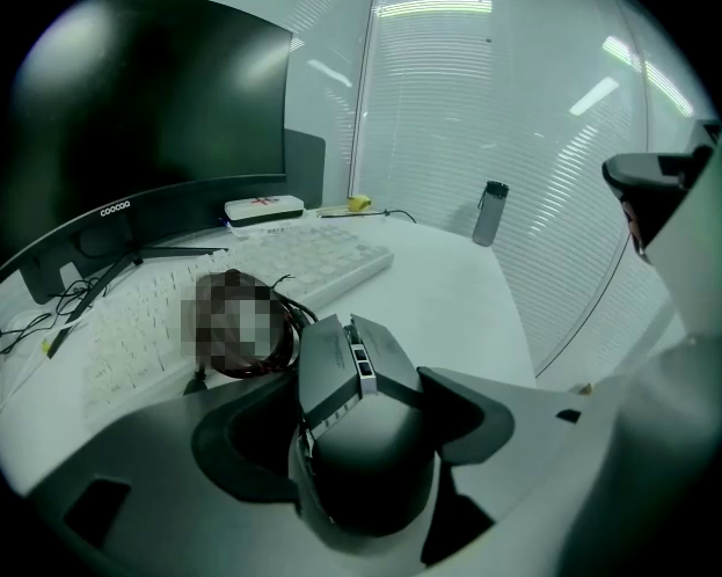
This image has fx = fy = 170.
0.14 metres — is the black computer mouse at (366, 439) closer than that to the camera?
(A) No
(B) Yes
(B)
How far is the spot at (372, 375) to the black computer mouse at (366, 439)?
(A) 0.019 metres
(B) 0.033 metres
(C) 0.006 metres
(D) 0.011 metres
(B)
Straight-line distance, the spot at (447, 160) to the spot at (388, 253)?
(A) 0.570 metres
(B) 1.095 metres
(C) 2.104 metres
(D) 4.044 metres
(A)
quick q: the spot at (457, 378) under 0.05 metres from the cam?
(A) No
(B) Yes
(A)
I'd like to know which is nearer the camera: the spot at (388, 253) or the spot at (447, 160).
(A) the spot at (388, 253)
(B) the spot at (447, 160)
(A)
